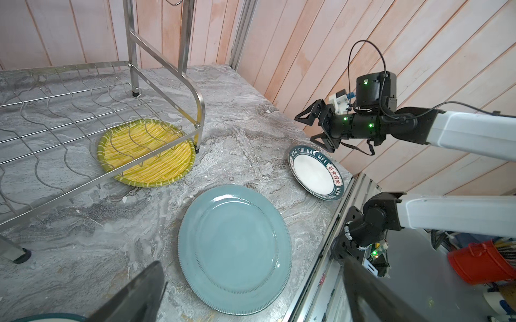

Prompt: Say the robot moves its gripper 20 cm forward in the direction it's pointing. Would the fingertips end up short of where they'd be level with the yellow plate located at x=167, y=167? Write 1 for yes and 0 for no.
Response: 1

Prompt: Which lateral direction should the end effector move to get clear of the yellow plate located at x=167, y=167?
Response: Right

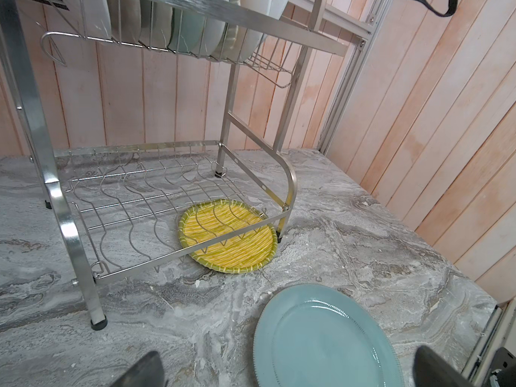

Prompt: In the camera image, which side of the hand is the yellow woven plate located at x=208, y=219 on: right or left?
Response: Left

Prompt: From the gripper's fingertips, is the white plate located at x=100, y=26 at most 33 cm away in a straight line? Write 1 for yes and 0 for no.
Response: 1

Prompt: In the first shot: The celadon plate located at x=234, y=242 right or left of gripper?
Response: Left

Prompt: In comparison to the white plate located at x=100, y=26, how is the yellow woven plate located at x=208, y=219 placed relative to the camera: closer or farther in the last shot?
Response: Farther

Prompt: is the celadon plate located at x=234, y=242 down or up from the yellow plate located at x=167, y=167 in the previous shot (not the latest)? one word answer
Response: Down

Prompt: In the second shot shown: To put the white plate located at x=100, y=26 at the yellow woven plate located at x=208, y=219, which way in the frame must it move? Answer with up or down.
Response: Down

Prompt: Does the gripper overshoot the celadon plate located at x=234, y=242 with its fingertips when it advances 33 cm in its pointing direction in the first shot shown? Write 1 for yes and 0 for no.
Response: 1

